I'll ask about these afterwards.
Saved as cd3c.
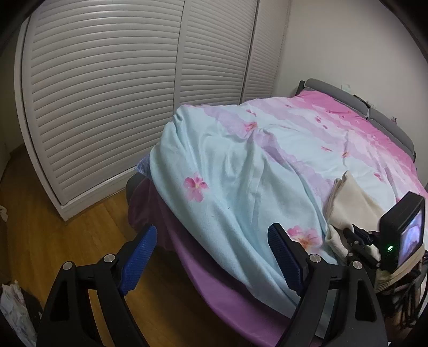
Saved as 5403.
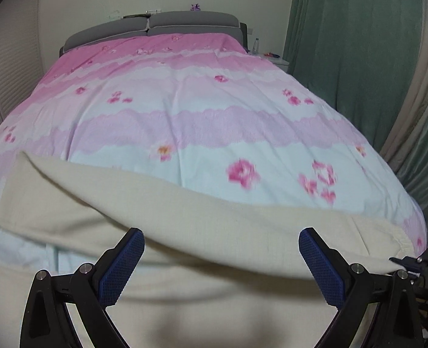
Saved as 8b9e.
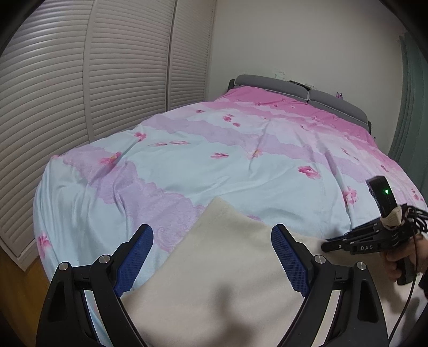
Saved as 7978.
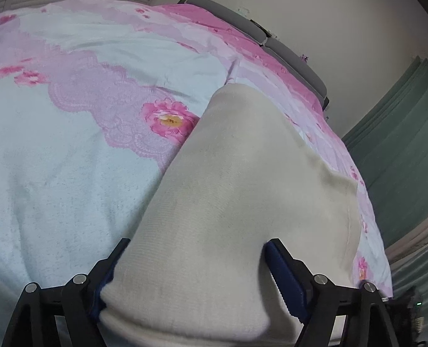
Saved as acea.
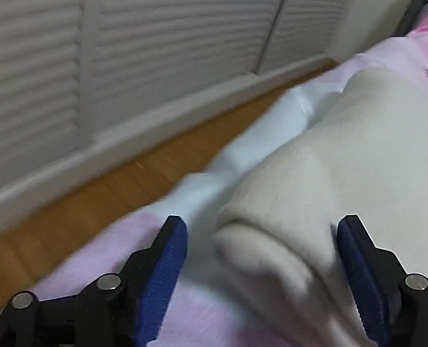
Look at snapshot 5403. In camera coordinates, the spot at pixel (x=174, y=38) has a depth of 109.4 centimeters.
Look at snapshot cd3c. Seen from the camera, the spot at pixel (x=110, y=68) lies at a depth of 53.2 centimeters.
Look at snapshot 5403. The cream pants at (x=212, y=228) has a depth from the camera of 21.2 centimeters.
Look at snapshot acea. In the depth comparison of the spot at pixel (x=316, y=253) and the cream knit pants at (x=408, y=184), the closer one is the spot at pixel (x=316, y=253).
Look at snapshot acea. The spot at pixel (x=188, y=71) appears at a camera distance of 98.5 centimeters.
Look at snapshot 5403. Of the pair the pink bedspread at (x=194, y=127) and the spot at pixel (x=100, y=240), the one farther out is the pink bedspread at (x=194, y=127).
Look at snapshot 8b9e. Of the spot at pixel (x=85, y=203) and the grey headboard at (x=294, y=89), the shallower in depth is the spot at pixel (x=85, y=203).
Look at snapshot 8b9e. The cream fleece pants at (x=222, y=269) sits 18.4 centimeters from the camera.
